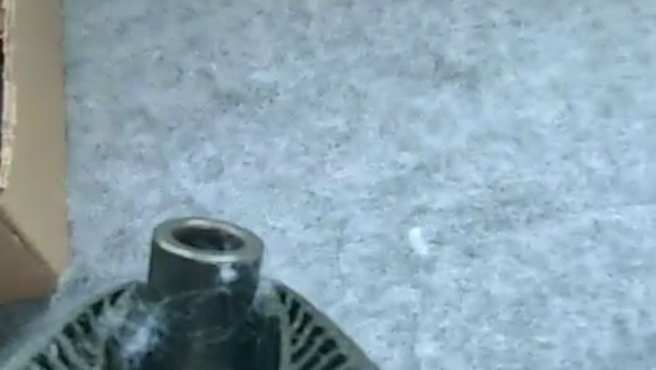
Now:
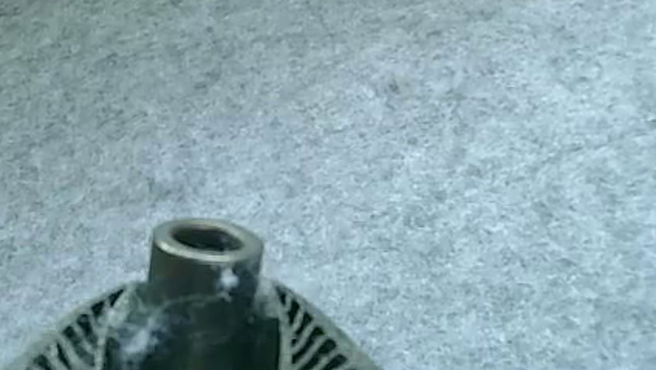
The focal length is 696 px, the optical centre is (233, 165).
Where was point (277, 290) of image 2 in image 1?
on the gripper
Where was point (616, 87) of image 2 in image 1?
out of view
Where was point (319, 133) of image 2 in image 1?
[653, 51]
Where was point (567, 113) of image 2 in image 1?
out of view
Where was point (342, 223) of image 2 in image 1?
out of view
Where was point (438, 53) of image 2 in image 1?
out of view
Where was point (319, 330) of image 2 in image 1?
on the gripper
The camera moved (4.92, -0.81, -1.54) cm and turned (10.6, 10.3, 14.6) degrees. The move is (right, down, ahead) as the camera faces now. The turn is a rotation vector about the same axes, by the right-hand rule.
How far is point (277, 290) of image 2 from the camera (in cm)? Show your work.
In image 1: it moves with the camera, so can't triangulate
Depth by eye: about 11.9 cm
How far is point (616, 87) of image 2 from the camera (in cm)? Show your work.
In image 1: out of view, so can't triangulate
Depth by eye: about 24.0 cm
